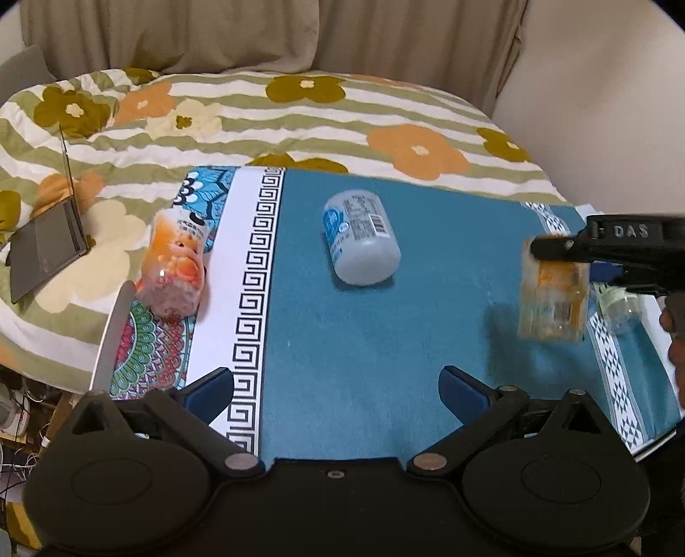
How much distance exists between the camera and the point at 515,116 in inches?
42.62

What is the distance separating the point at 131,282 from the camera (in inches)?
9.25

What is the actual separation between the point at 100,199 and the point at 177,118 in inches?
14.96

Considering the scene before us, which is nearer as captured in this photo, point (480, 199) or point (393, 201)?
point (393, 201)

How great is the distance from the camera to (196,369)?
0.787 ft

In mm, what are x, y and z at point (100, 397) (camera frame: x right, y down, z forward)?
(-76, 32, 79)

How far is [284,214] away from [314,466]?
315 mm

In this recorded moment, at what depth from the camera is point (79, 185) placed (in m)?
0.602

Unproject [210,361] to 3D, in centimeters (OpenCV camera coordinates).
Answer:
(-10.3, 5.3, 24.6)

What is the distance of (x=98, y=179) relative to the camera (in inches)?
24.35

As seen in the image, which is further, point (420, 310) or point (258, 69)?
point (258, 69)

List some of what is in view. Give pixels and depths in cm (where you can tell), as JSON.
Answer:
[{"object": "patterned cloth", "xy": [146, 343], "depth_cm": 23.7}, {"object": "blue mat", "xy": [385, 343], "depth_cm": 27.8}, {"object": "flowered striped quilt", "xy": [300, 124], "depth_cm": 78.9}, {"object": "laptop", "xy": [47, 244]}]

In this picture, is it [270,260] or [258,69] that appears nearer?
[270,260]

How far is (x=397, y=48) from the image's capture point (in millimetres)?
1068

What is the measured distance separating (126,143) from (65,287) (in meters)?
0.484

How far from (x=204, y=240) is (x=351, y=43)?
1.300 metres

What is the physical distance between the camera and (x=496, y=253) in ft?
1.186

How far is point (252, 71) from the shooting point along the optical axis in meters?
0.974
